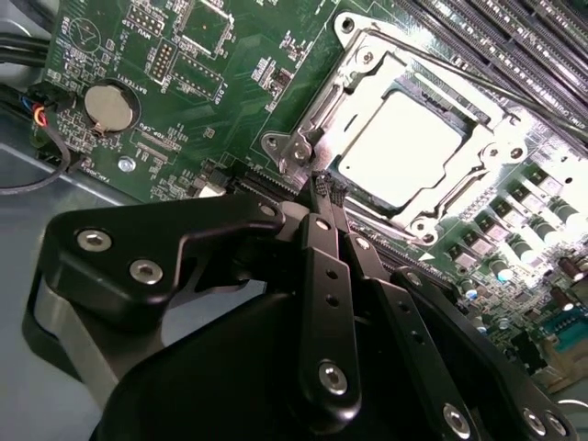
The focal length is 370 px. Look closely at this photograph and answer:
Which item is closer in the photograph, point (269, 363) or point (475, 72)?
point (269, 363)

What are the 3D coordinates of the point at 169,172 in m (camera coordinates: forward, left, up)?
(0.173, 0.058, 0.022)

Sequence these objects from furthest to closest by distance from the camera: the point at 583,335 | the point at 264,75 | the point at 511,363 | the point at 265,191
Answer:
the point at 583,335 → the point at 265,191 → the point at 264,75 → the point at 511,363

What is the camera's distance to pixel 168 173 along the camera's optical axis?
0.567 feet

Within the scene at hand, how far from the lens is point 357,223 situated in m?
0.185

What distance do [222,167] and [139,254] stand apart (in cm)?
8.7

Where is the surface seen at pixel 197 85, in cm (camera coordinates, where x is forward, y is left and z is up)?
(15.1, 4.0, 5.5)

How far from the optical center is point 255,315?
8.1cm

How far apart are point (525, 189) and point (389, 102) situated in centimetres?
8.1

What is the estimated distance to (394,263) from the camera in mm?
194

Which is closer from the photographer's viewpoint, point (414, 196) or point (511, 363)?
point (511, 363)

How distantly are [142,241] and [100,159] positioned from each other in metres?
0.113

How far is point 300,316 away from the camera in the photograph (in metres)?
0.077

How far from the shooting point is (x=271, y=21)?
13.7 cm

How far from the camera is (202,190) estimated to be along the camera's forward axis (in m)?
0.157

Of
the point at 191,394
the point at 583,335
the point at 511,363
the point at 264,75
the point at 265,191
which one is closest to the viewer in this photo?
the point at 191,394

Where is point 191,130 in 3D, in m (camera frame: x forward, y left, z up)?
(0.161, 0.045, 0.039)

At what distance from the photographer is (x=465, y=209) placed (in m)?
0.178

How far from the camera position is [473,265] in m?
0.197

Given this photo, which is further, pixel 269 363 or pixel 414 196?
pixel 414 196

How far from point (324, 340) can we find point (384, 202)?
11.3cm

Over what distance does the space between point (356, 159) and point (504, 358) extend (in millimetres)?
93

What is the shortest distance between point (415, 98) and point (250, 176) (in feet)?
0.255
